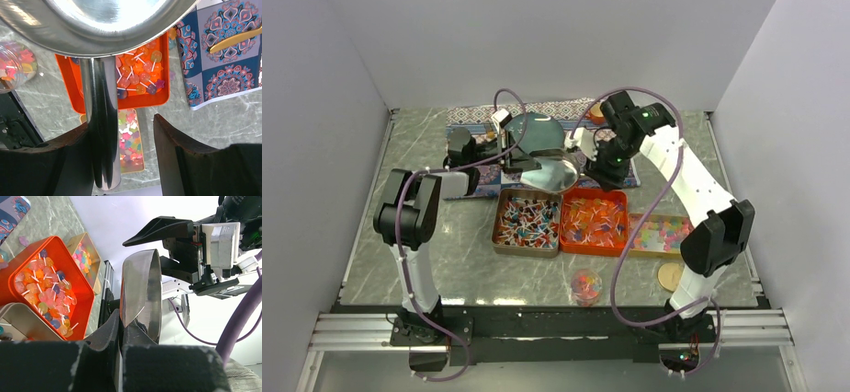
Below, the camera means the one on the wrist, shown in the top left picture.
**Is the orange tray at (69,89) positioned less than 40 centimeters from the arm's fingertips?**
Yes.

